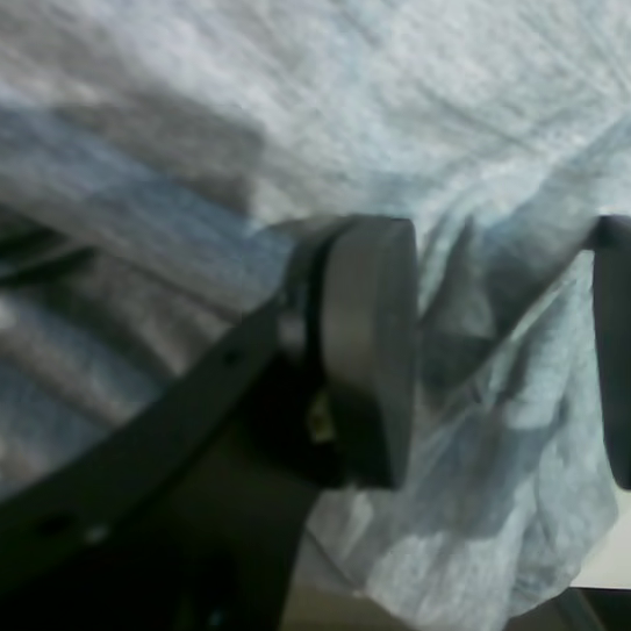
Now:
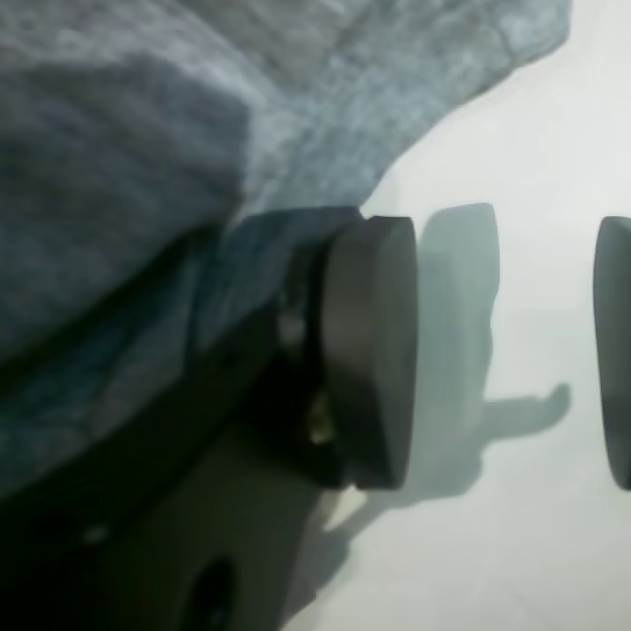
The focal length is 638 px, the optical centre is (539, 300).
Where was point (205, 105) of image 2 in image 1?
moved
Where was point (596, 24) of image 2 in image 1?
out of view
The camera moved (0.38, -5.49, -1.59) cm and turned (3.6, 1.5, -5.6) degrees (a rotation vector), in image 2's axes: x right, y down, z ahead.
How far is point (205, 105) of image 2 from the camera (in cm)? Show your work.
In image 1: it moved, so can't triangulate
Estimated depth ≈ 9.8 cm
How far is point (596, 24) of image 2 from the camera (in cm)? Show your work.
In image 1: out of view, so can't triangulate
Estimated depth ≈ 14.0 cm
